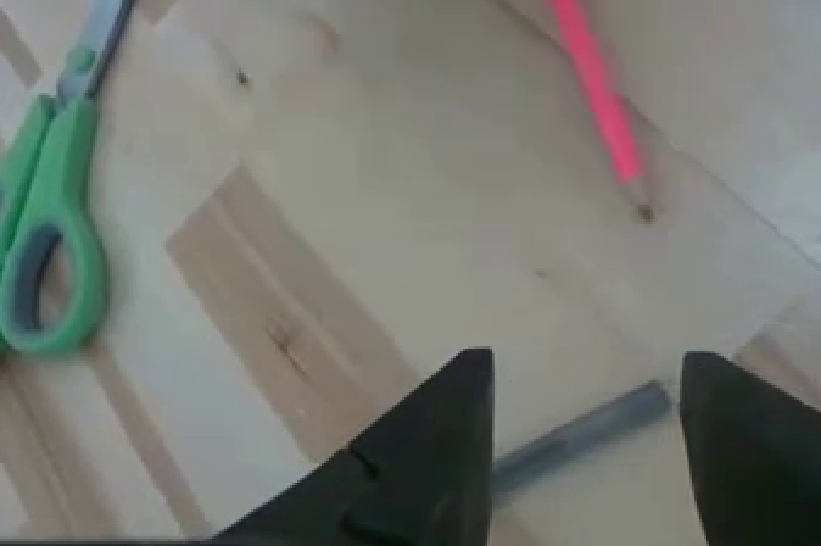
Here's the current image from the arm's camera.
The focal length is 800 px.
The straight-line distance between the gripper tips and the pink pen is 14.1 cm.
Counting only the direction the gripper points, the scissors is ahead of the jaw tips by 16.4 cm.
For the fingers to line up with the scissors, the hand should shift 18.2 cm left.
